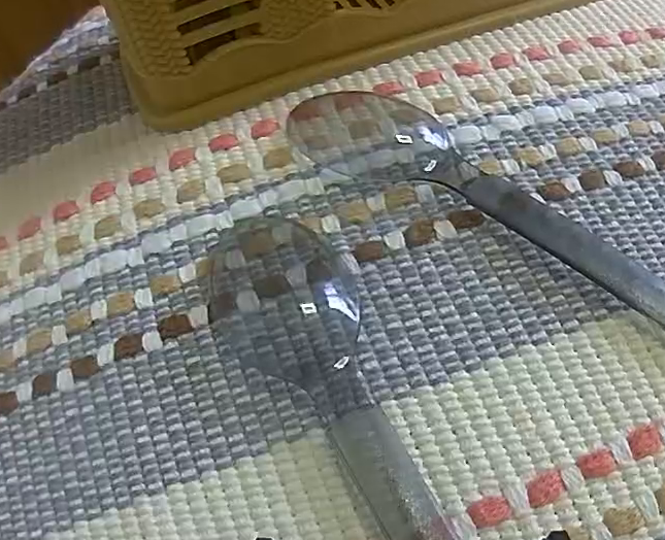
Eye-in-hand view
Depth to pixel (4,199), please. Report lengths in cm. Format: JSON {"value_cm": 18.8}
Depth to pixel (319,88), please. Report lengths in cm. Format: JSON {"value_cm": 19.4}
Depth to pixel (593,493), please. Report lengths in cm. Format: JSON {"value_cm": 12.0}
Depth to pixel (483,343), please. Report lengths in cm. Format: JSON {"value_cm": 14.1}
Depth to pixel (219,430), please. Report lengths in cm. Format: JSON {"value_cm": 13.8}
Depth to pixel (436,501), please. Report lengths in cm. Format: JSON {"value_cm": 12.3}
